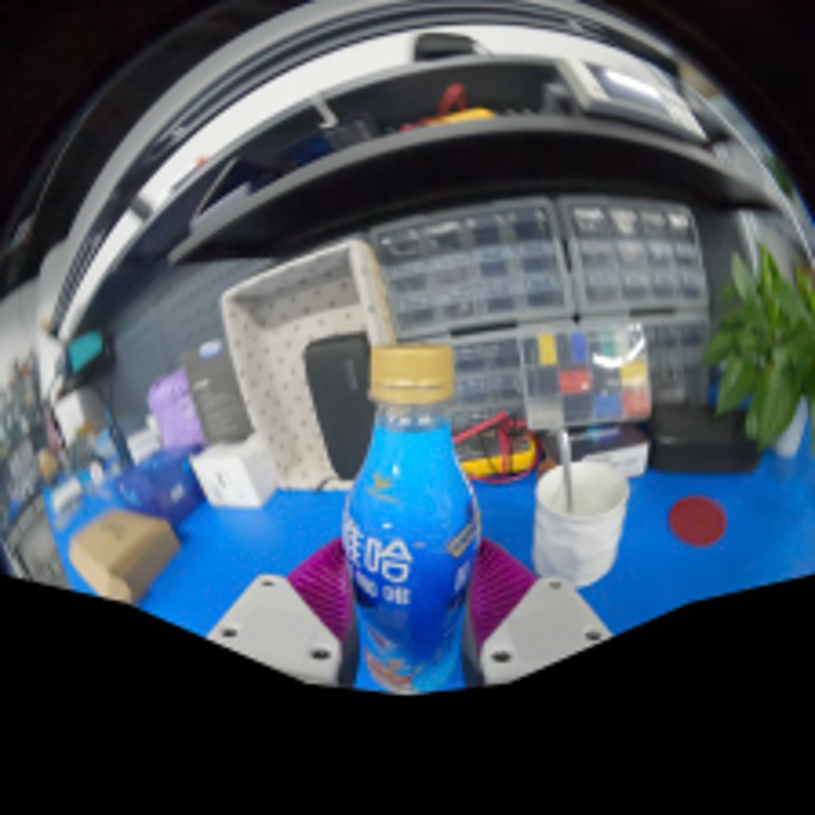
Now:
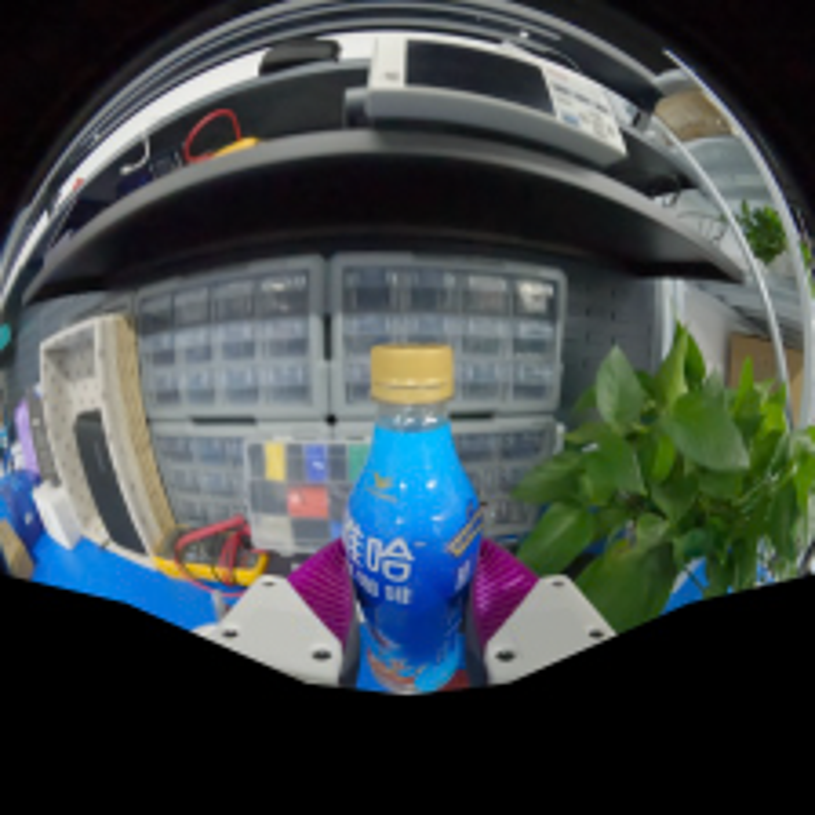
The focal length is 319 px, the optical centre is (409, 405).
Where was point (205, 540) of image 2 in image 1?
[469, 441]
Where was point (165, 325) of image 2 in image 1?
[410, 255]
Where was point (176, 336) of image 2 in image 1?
[428, 262]
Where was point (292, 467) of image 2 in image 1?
[562, 352]
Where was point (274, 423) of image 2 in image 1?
[533, 324]
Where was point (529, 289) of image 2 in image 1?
[675, 220]
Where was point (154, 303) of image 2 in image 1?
[396, 237]
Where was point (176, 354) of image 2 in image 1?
[426, 279]
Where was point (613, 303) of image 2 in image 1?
[714, 235]
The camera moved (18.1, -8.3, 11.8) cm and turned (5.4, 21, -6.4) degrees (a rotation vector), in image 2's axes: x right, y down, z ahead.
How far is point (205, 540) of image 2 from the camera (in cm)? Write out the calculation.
Same point in image 1: (469, 441)
Lens distortion: too large to triangulate
Estimated depth ≈ 33.2 cm
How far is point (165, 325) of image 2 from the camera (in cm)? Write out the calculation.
Same point in image 1: (410, 255)
Lens distortion: too large to triangulate
Estimated depth ≈ 30.3 cm
